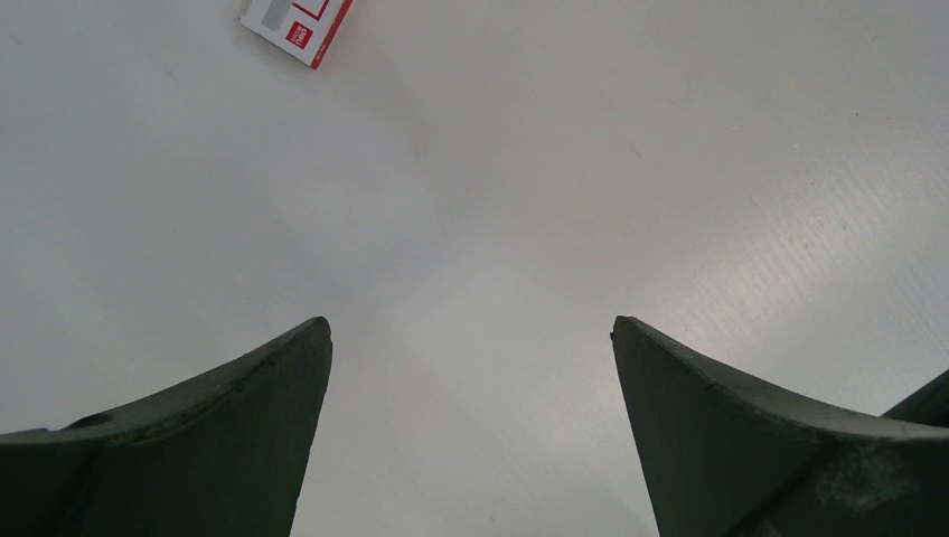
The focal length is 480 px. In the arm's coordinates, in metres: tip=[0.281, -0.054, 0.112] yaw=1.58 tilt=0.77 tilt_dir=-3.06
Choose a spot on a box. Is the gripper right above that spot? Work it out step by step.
Box: pixel (298, 22)
Going straight down, the gripper lands at: (487, 283)
Gap right in the picture ≈ -0.090 m
Gap up in the picture ≈ 0.127 m
Picture right, in the arm's axes = (cos(yaw), sin(yaw)) = (cos(1.58), sin(1.58)) = (-0.009, 1.000)
Picture up, in the arm's axes = (-sin(yaw), cos(yaw)) = (-1.000, -0.009)
Move = gap right · picture right + gap up · picture up = -0.090 · (-0.009, 1.000) + 0.127 · (-1.000, -0.009) = (-0.126, -0.091) m
New position = tip + move = (0.281, -0.054) + (-0.126, -0.091) = (0.155, -0.145) m
Length of the move = √((-0.126)² + (-0.091)²) = 0.155 m
Lined up (within 0.02 m)? 0.155 ≥ 0.02, so no
